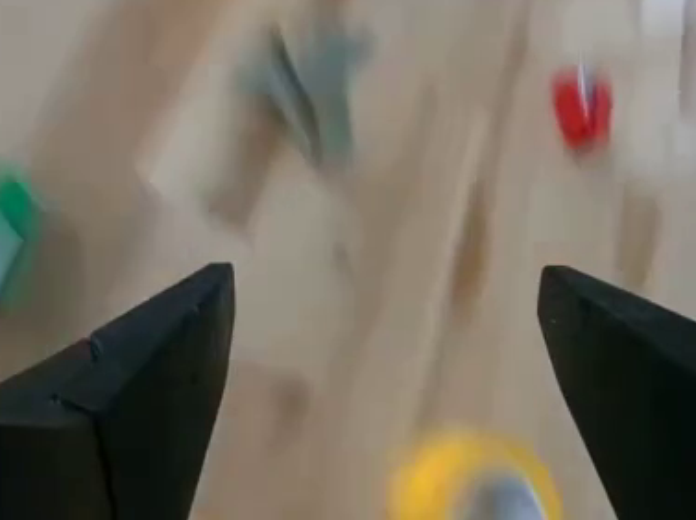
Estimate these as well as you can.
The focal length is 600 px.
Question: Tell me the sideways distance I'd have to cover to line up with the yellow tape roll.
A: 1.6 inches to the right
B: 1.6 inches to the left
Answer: A

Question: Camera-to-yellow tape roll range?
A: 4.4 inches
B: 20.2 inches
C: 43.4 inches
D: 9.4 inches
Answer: D

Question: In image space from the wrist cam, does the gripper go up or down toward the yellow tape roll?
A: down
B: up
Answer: A

